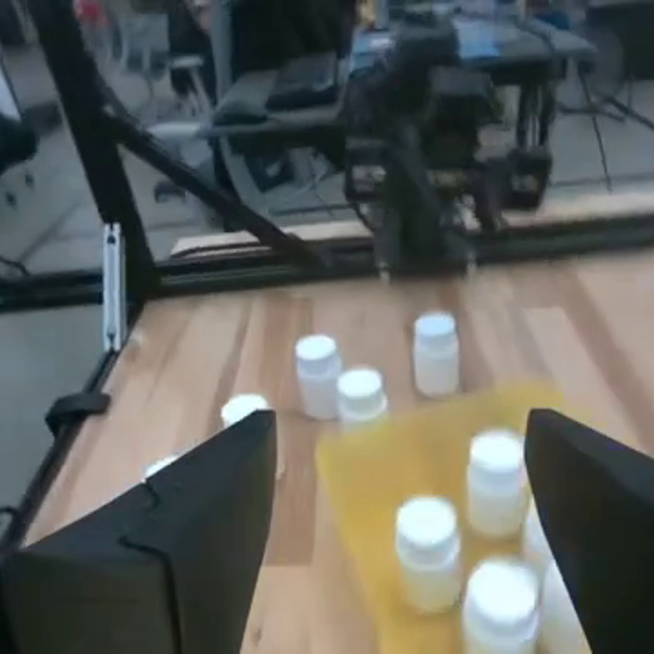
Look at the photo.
Estimate the distance from the camera to the yellow basket at pixel (395, 460). Answer: 434 mm.
If you measured the bottle at pixel (427, 542) with a tape, what would you get along its longest side? Answer: 76 mm.
Do you know how wide the bottle at pixel (427, 542) is? Answer: 37 mm.
Of the two, the bottle at pixel (427, 542) and the cap at pixel (436, 335), which one is farther back? Answer: The cap.
